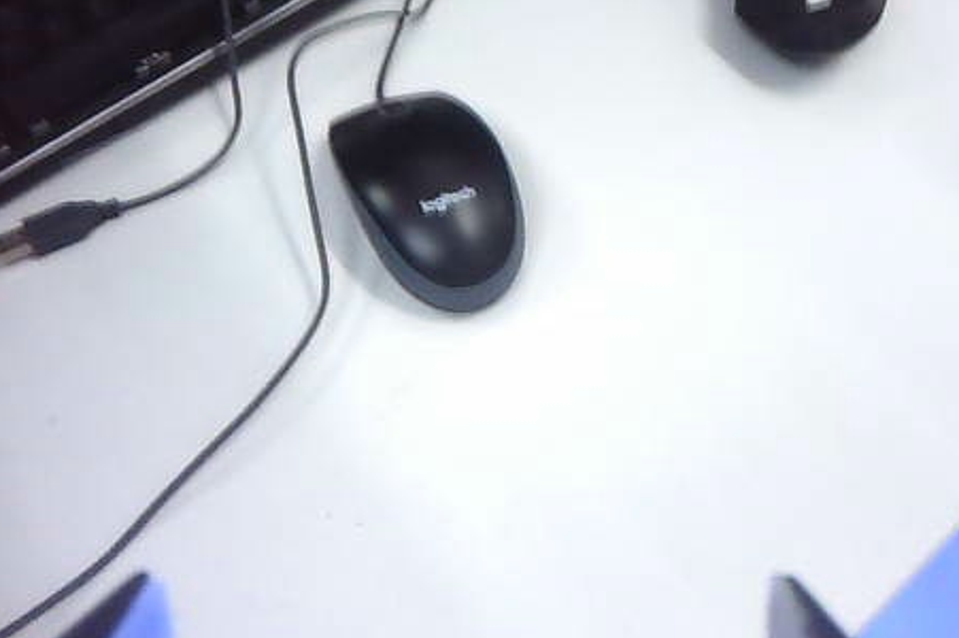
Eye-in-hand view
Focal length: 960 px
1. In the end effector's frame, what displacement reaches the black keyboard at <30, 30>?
Left by 0.200m; down by 0.047m; forward by 0.300m.
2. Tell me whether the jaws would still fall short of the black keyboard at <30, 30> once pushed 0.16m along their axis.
Yes.
